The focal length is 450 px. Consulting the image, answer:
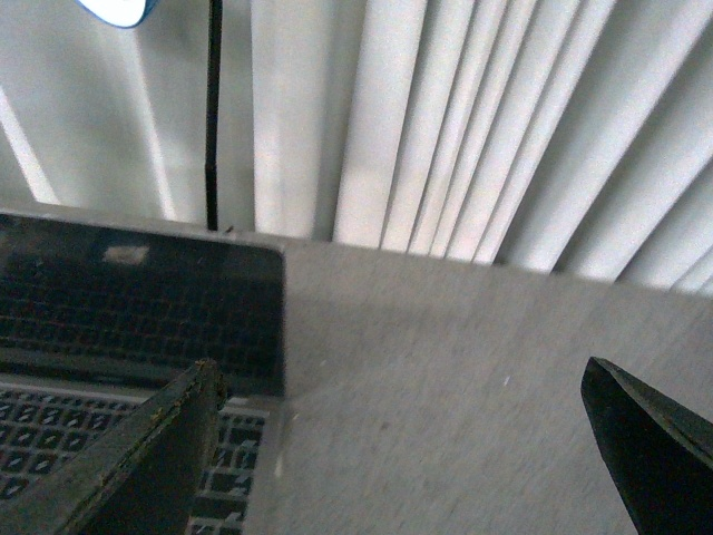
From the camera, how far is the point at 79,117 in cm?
49.5

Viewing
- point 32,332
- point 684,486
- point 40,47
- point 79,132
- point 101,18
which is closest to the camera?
point 684,486

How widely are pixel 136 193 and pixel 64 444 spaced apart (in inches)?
13.77

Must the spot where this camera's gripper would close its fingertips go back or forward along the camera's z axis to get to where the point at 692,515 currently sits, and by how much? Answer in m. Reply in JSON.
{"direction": "back", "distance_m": 0.029}

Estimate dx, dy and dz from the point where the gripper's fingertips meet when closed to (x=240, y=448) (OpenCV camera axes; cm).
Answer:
(-10.2, 11.9, 25.5)

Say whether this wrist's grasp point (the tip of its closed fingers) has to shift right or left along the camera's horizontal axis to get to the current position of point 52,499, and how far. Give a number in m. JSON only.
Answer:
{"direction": "left", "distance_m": 0.048}

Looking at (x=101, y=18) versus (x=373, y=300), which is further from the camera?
(x=373, y=300)

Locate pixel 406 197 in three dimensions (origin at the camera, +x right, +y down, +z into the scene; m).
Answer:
(0.056, -0.086, 0.509)

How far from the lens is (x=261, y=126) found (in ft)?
1.51

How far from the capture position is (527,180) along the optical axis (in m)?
0.48

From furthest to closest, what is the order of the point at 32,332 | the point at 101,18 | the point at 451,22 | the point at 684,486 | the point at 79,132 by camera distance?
1. the point at 79,132
2. the point at 451,22
3. the point at 32,332
4. the point at 101,18
5. the point at 684,486

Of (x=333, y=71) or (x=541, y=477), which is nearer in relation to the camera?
(x=541, y=477)

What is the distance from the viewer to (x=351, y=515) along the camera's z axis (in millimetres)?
337

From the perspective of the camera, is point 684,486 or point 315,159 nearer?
point 684,486

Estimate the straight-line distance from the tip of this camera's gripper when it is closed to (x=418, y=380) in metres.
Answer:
0.35

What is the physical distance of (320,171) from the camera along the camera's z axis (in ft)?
1.70

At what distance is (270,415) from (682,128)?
0.49m

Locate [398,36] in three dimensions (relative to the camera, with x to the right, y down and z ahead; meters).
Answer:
(0.035, -0.203, 0.377)

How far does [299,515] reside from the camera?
33.2 cm

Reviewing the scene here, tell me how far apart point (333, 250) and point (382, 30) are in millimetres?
257

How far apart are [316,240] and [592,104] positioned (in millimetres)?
351

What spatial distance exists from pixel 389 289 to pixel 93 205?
15.62 inches

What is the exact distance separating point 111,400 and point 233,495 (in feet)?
0.44

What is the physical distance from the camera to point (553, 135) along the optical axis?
1.598ft

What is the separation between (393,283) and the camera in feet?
1.73

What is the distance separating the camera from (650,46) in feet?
1.27

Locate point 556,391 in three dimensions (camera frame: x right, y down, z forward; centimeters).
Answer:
(20.2, 12.0, 44.6)
